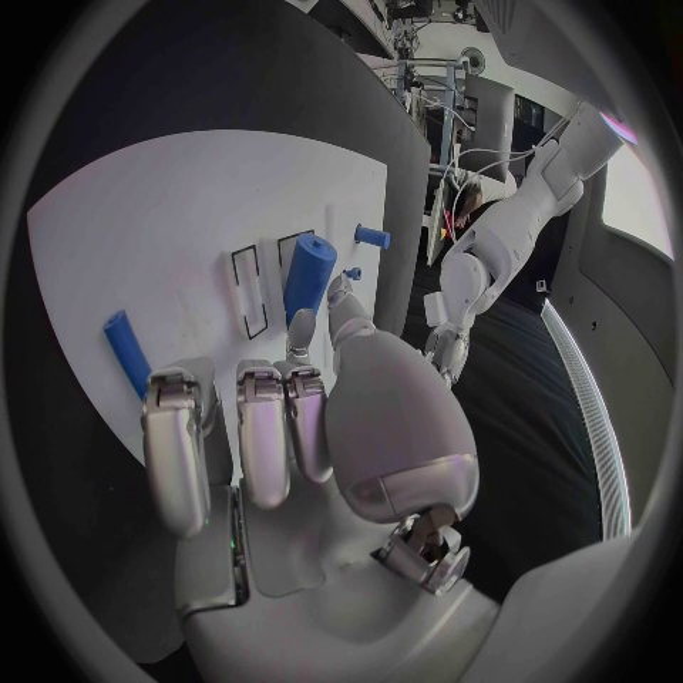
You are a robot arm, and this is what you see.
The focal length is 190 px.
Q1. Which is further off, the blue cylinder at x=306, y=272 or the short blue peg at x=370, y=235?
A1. the short blue peg

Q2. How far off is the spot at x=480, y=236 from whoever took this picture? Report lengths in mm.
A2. ~269 millimeters

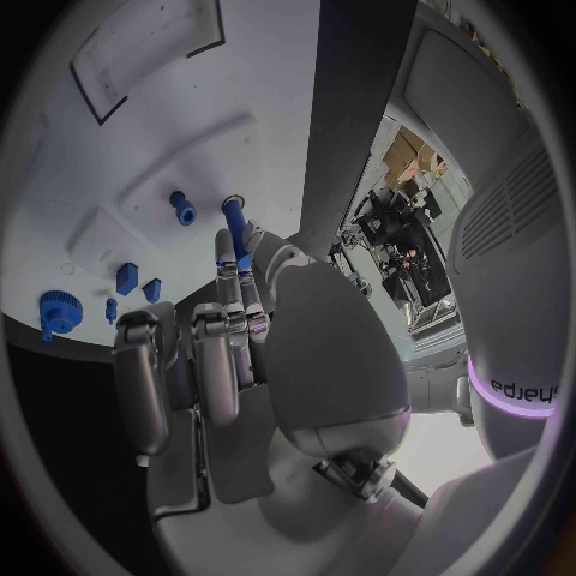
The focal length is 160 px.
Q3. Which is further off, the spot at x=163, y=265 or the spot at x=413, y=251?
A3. the spot at x=413, y=251

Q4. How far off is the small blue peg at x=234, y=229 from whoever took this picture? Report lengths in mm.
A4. ~131 millimeters

